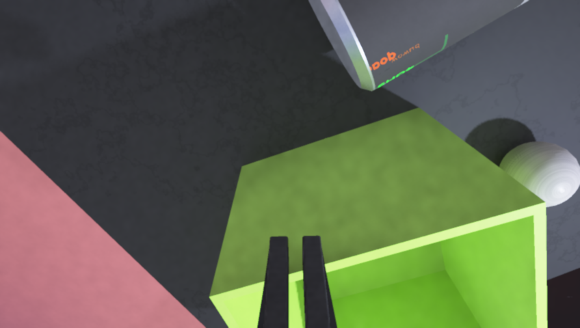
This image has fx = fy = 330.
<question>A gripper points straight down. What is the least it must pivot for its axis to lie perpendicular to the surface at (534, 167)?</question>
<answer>57°</answer>
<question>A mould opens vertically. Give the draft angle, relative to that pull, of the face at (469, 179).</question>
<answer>0°</answer>
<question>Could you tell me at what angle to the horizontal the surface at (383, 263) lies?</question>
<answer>0°</answer>
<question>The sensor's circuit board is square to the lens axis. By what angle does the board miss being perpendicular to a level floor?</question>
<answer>64°</answer>
